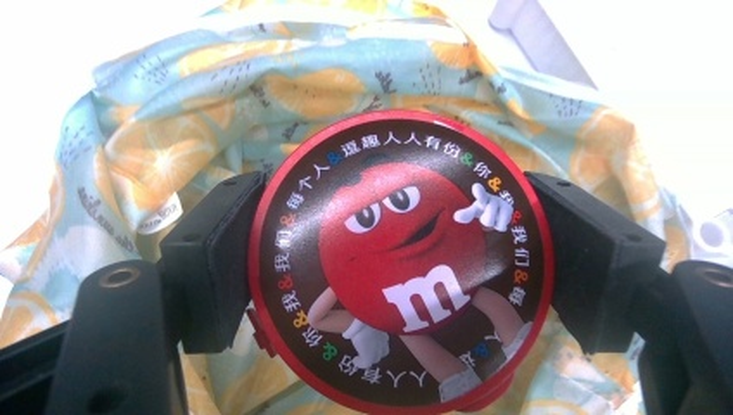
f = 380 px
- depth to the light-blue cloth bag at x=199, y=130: 16.2 centimetres
